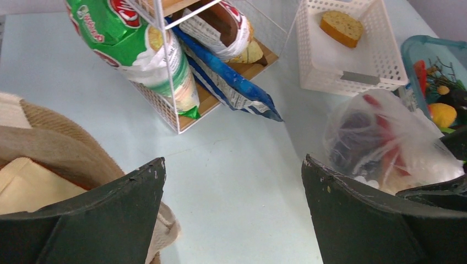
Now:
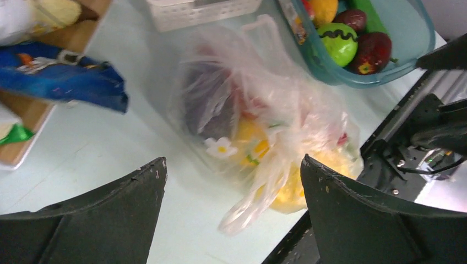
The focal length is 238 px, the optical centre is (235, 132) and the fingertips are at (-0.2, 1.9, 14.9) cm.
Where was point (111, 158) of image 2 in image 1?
[237, 155]
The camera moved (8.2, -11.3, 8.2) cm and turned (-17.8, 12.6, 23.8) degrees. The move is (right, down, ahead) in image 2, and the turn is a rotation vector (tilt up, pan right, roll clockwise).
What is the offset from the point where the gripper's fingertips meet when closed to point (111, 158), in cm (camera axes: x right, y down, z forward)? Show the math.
Same point in image 1: (237, 155)
Lens distortion: small
Without the rotation = (237, 155) rotated by (17.8, -12.6, -23.8) degrees = (178, 90)
Shift in y = 90 - 158 = -68 px
Pixels from centre = 90 - 132 = -42 px
Depth = (focal length · move down - pixels from centre · move ahead) / shift = (238 · (-11.3) - (-42) · 8.2) / (-68) = (-2689.4 - (-344.4)) / (-68) = -2345 / (-68) = 34.5 cm
Right of the camera ≈ -18.1 cm
Down from the camera ≈ 3.8 cm
From the fingertips = (right, down, depth) - fingertips = (-18.1, 3.8, 34.5) - (-0.2, 1.9, 14.9) = (-17.9, 1.9, 19.6) cm
Would the fingertips close on that exact spot? no
